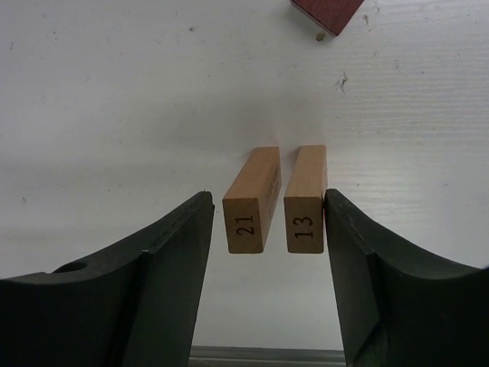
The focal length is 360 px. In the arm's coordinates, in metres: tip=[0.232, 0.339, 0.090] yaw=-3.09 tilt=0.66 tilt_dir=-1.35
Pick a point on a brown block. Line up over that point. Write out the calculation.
Brown block: at (249, 201)
Going straight down, the gripper lands at: (268, 198)
Error right in the picture ≈ -0.006 m
Error up in the picture ≈ 0.002 m
Picture right, in the arm's axes = (cos(yaw), sin(yaw)) = (cos(-3.09), sin(-3.09)) = (-0.999, -0.052)
Picture up, in the arm's axes = (-sin(yaw), cos(yaw)) = (0.052, -0.999)
Move = error right · picture right + error up · picture up = -0.006 · (-0.999, -0.052) + 0.002 · (0.052, -0.999) = (0.006, -0.002) m
New position = tip + move = (0.232, 0.339) + (0.006, -0.002) = (0.238, 0.337) m
Length of the move = √(0.006² + (-0.002)²) = 0.006 m
Lined up already (within 0.02 m)? 0.006 < 0.02, so yes
